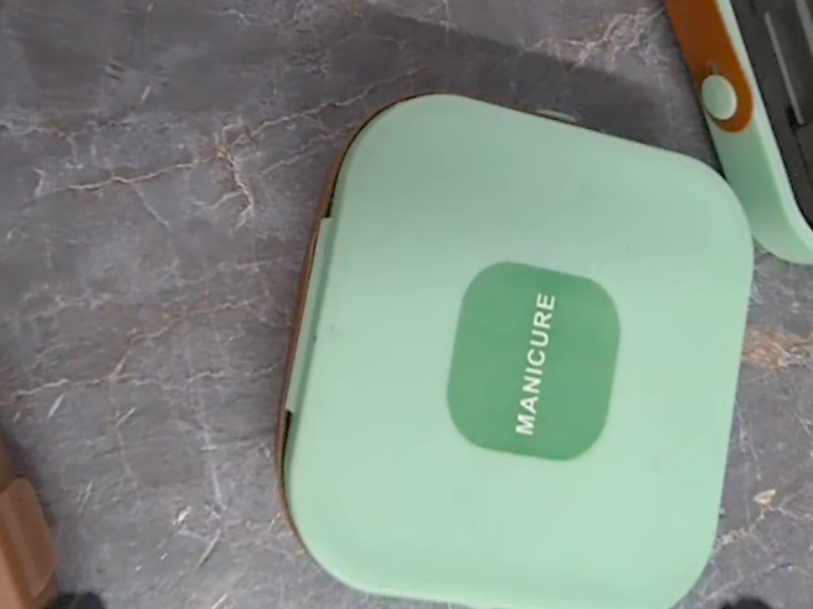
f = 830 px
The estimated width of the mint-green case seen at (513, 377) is 10.8 centimetres.
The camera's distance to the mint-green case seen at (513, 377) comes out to 19.1 centimetres.
